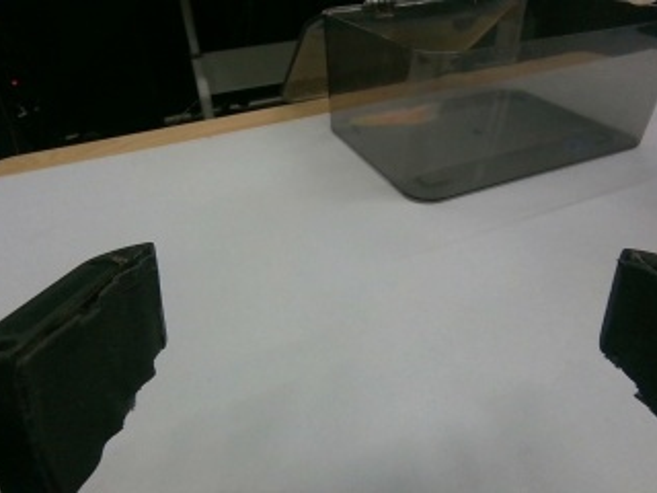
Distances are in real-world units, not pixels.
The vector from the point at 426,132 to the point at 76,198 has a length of 25.8 cm.
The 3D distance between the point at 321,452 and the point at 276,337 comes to 6.3 cm.
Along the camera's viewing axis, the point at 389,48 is 27.8 cm out.
